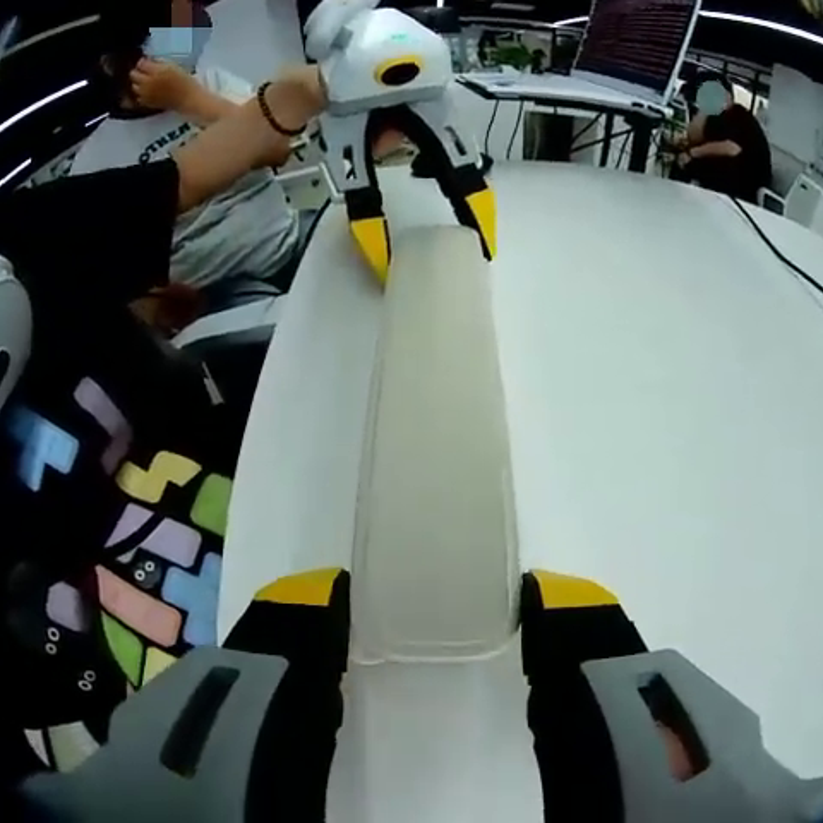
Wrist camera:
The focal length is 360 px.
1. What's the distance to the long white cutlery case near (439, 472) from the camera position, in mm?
Approx. 125 mm
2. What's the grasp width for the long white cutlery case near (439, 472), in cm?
Approx. 5.3 cm
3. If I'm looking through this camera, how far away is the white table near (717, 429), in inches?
Approx. 6.3 in
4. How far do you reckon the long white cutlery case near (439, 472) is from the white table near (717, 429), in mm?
Approx. 160 mm
